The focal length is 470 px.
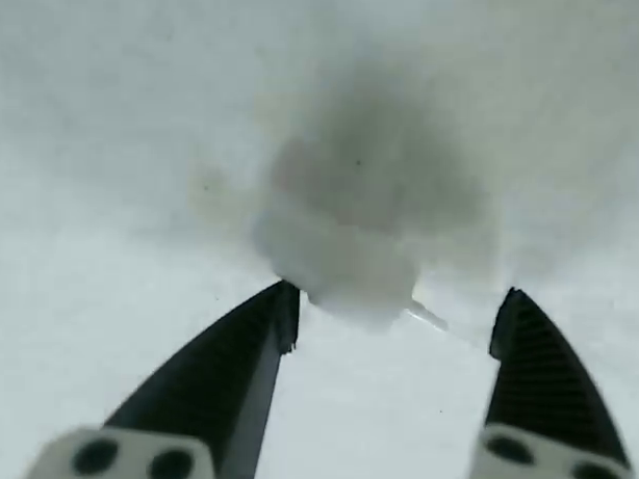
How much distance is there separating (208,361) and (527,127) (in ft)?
0.33

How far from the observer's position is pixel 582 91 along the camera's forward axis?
0.390 feet

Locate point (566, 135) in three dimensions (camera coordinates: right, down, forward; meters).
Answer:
(0.066, -0.028, 0.125)

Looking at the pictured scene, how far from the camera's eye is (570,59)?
0.12 meters

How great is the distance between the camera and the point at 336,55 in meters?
0.12

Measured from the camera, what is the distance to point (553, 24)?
0.11 metres

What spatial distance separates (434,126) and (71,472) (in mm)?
110

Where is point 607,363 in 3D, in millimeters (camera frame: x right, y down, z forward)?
(98, 42, 158)

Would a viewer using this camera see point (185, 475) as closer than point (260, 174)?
Yes

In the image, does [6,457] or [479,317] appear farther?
[6,457]

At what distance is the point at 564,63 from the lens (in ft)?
0.38

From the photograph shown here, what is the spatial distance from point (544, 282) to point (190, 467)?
0.384 feet

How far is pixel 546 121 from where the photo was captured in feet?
0.40

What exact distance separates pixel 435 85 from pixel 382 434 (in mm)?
125

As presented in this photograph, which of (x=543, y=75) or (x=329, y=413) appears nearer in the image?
(x=543, y=75)

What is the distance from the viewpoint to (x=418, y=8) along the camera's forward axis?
11.3cm

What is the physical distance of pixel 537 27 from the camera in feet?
0.37

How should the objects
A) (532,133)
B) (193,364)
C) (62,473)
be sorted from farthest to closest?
(532,133)
(193,364)
(62,473)

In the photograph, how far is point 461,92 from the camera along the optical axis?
0.401 ft

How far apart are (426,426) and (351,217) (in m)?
0.09

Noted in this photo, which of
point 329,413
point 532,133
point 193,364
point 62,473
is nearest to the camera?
point 62,473

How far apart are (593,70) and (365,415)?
130 mm

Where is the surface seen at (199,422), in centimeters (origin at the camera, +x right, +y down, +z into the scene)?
(-2.2, 3.3, 8.6)
